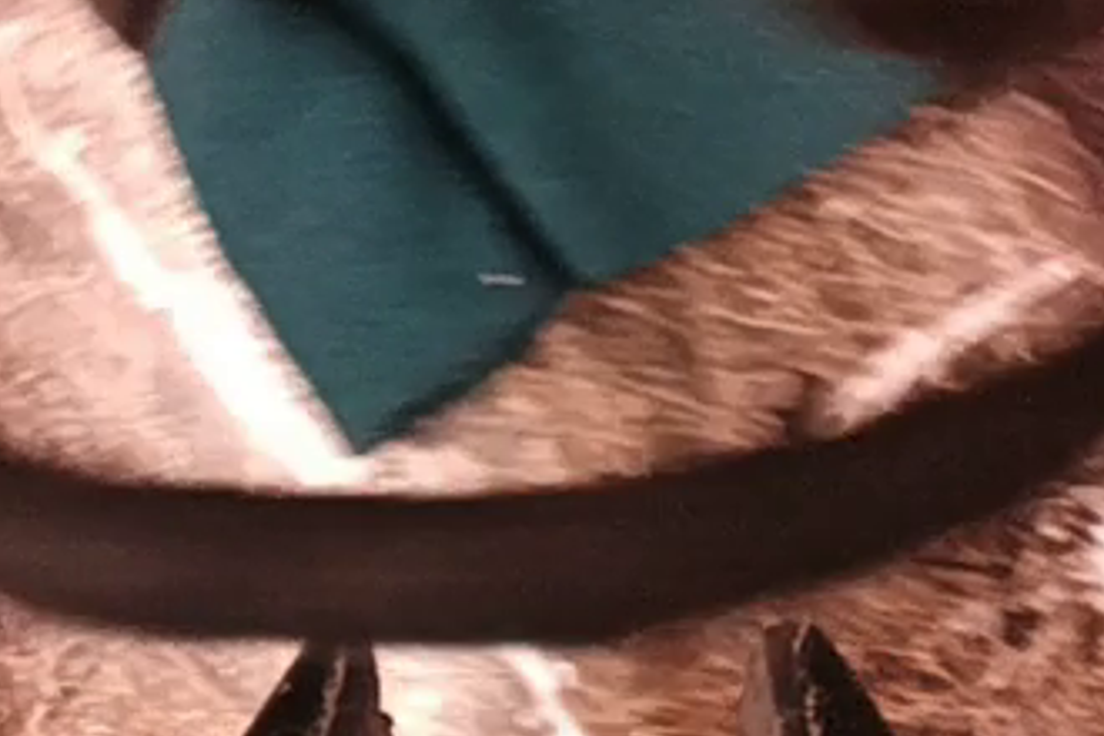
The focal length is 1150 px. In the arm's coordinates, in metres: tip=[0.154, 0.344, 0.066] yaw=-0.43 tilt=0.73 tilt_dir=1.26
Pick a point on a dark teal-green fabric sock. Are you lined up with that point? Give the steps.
Dark teal-green fabric sock: pixel (540, 78)
Spot straight below the gripper: (620, 583)
Gap right in the picture ≈ -0.009 m
Gap up in the picture ≈ 0.061 m
Picture right, in the arm's axes = (cos(yaw), sin(yaw)) = (cos(-0.43), sin(-0.43)) = (0.909, -0.417)
Picture up, in the arm's axes = (-sin(yaw), cos(yaw)) = (0.417, 0.909)
Move = gap right × picture right + gap up × picture up = -0.009 × (0.909, -0.417) + 0.061 × (0.417, 0.909) = (0.017, 0.059) m
Goal = tip + move = (0.154, 0.344) + (0.017, 0.059) = (0.171, 0.403) m
Length of the move = √(0.017² + 0.059²) = 0.061 m
Lined up (within 0.02 m)? 0.061 ≥ 0.02, so no
